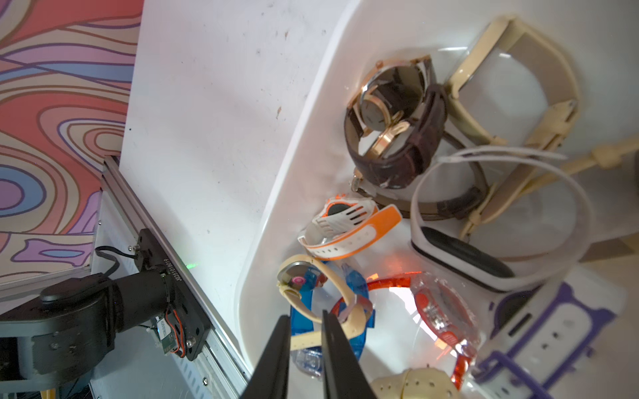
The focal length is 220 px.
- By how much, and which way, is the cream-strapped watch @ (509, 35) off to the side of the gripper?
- 9.7 cm to the right
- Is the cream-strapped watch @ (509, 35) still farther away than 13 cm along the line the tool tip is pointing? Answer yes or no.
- No
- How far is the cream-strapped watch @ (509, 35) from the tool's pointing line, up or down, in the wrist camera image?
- 10.6 cm up
